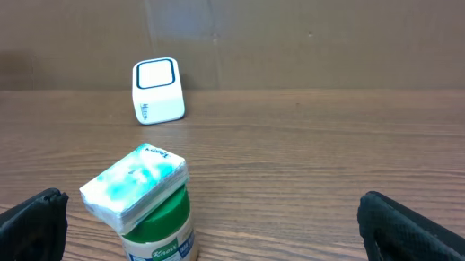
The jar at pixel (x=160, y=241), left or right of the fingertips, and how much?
4.9 cm left.
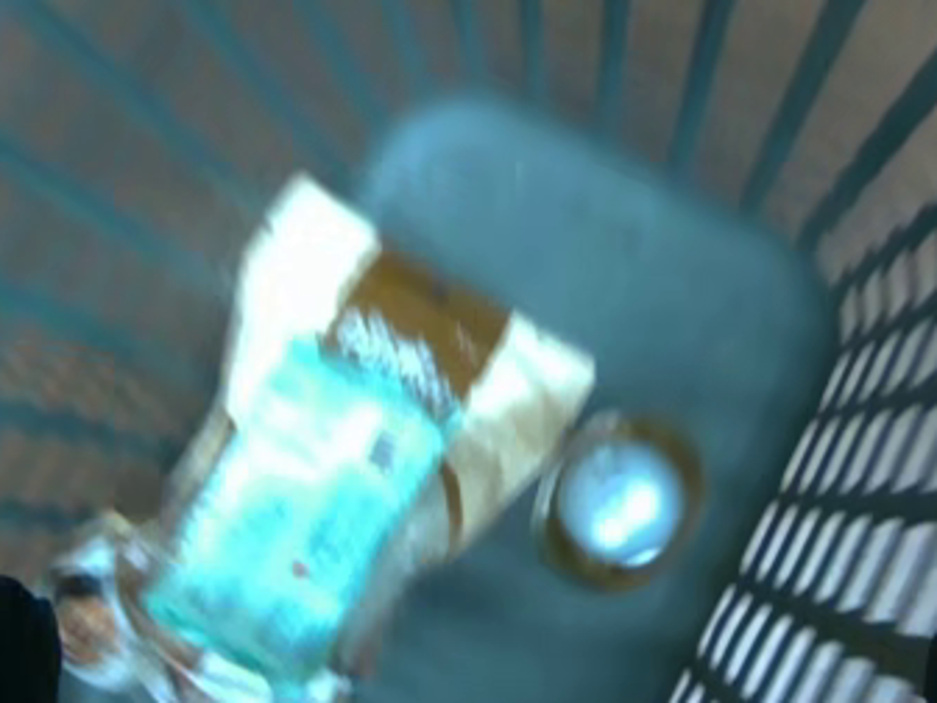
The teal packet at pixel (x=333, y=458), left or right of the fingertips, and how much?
5.5 cm left.
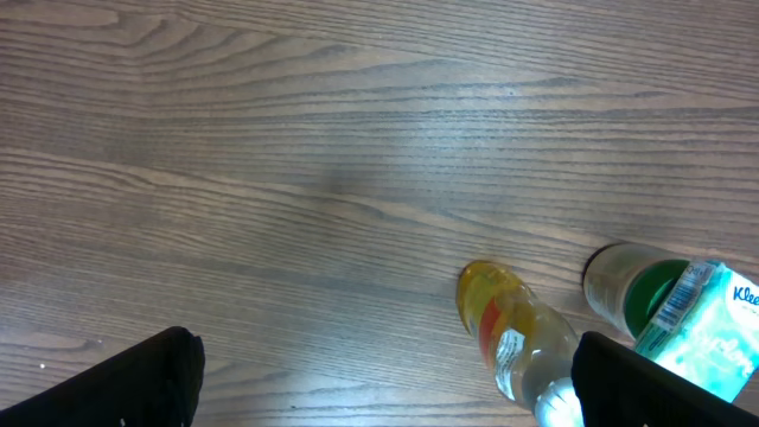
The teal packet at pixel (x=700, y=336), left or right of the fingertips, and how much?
18.1 cm right.
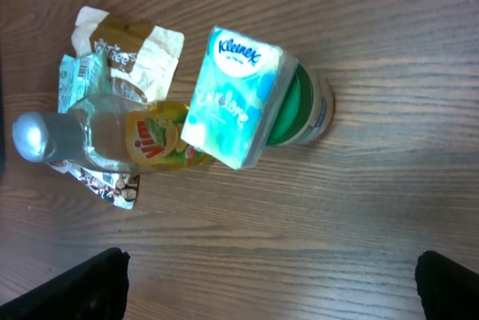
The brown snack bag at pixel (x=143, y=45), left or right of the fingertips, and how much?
15.6 cm left.
